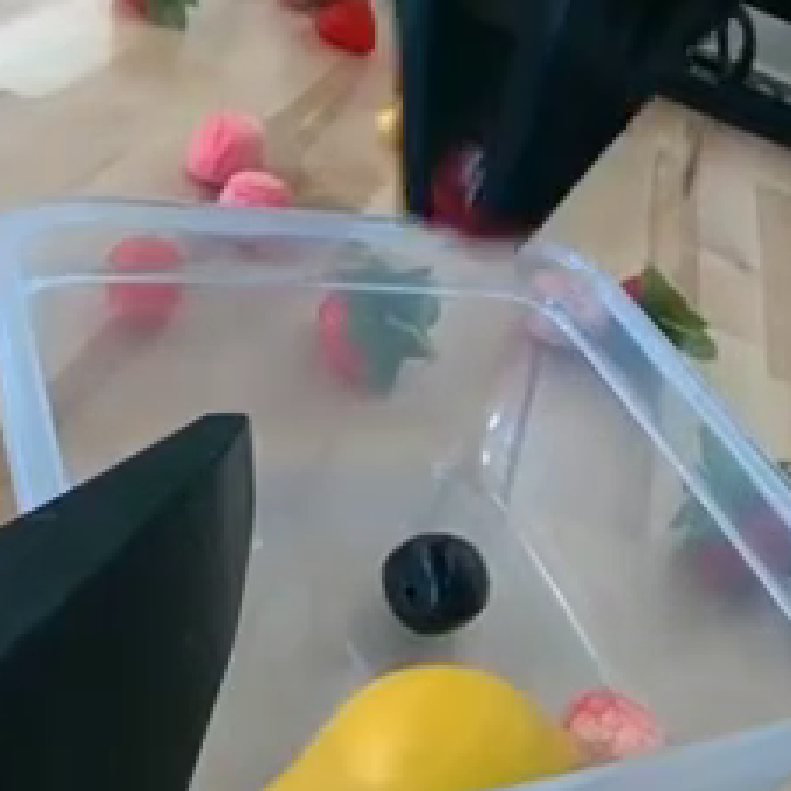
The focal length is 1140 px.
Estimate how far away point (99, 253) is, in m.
0.27
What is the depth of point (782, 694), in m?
0.25
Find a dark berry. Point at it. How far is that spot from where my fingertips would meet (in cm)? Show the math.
Where the fingertips would meet: pixel (573, 465), depth ≈ 11.0 cm
Dark berry: pixel (432, 572), depth ≈ 28.9 cm
Ahead = object depth − fingertip depth = 28.9 − 11.0 = 17.9 cm
Right of the fingertips ≈ -1.9 cm
Down from the fingertips ≈ 5.8 cm
Total distance = √(ahead² + right² + down²) = √(17.9² + (-1.9)² + 5.8²) = 18.9 cm
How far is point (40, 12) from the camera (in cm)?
52.6
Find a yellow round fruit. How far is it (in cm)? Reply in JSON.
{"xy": [439, 733], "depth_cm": 20.7}
